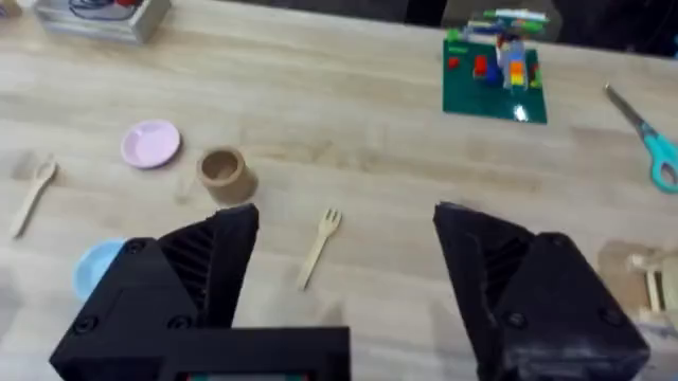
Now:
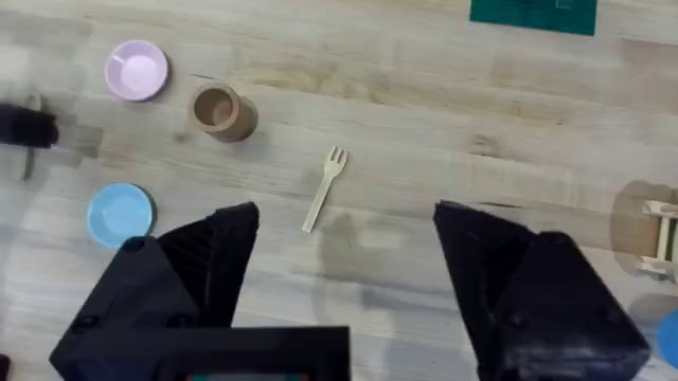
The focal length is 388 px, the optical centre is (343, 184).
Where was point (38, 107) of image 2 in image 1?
[50, 172]
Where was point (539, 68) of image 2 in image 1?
[507, 147]
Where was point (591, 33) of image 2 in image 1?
[545, 122]
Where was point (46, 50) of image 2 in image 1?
[71, 127]
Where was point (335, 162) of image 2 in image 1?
[329, 221]
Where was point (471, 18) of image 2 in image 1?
[445, 110]
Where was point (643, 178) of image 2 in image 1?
[619, 238]
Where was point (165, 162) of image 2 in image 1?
[164, 222]
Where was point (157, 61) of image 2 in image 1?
[171, 136]
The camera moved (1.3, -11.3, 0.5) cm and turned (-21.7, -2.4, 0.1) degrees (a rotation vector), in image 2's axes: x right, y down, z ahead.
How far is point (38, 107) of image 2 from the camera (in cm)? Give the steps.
Match in image 1: (50, 172)
Lens distortion: small
Without the rotation = (50, 172) rotated by (21.7, 2.4, -0.1) degrees = (51, 19)
Shift in y = 19 − 107 = -88 px
Pixels from centre = 19 − 184 = -165 px
Depth = (focal length × move down − pixels from centre × move ahead) / shift = (388 × (-11.3) − (-165) × 0.5) / (-88) = (-4384.4 − (-82.5)) / (-88) = -4301.9 / (-88) = 48.9 cm
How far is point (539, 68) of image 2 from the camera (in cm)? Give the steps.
Match in image 1: (507, 147)
Lens distortion: small
Without the rotation = (507, 147) rotated by (21.7, 2.4, -0.1) degrees = (548, -18)
Shift in y = -18 − 68 = -86 px
Pixels from centre = -18 − 184 = -202 px
Depth = (focal length × move down − pixels from centre × move ahead) / shift = (388 × (-11.3) − (-202) × 0.5) / (-86) = (-4384.4 − (-101)) / (-86) = -4283.4 / (-86) = 49.8 cm
